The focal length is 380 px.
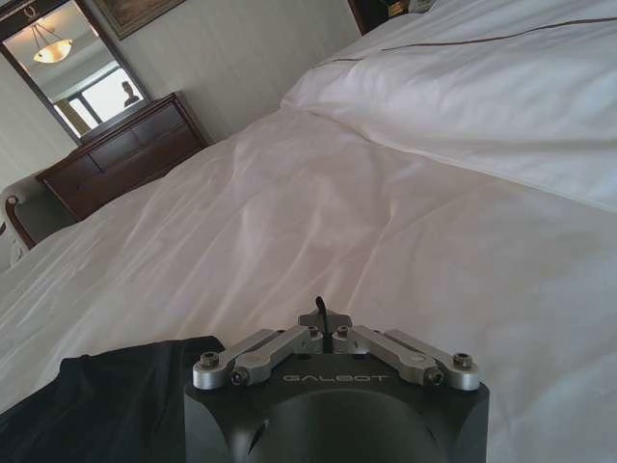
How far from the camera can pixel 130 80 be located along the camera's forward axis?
290.1 cm

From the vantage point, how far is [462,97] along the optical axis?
1.336ft

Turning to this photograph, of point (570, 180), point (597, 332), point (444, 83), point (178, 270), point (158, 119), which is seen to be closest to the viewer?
point (597, 332)

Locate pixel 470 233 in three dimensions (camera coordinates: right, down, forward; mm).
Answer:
(124, -1, 280)

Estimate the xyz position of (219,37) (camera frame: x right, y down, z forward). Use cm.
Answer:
(-66.9, -156.0, 295.4)

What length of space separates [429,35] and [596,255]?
1.566 feet

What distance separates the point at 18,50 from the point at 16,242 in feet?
4.543

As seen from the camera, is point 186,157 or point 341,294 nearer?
point 341,294

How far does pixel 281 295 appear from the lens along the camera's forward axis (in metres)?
0.349

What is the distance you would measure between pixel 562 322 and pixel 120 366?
0.383 metres

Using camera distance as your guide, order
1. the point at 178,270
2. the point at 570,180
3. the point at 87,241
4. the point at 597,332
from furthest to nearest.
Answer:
the point at 87,241
the point at 178,270
the point at 570,180
the point at 597,332

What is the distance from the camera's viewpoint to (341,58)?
90.4cm

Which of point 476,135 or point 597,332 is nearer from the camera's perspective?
point 597,332

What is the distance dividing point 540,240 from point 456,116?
0.224m

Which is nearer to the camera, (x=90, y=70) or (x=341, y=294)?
(x=341, y=294)

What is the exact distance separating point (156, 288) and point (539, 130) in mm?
456

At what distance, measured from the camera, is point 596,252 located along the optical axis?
217 mm

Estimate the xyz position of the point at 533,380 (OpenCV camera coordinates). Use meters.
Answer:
(0.110, 0.070, 0.180)

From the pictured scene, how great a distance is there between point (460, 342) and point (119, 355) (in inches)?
13.66

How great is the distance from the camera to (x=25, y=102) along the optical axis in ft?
9.342

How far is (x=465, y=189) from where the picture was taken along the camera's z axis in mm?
334

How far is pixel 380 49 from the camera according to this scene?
713mm

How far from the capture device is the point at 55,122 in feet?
9.621
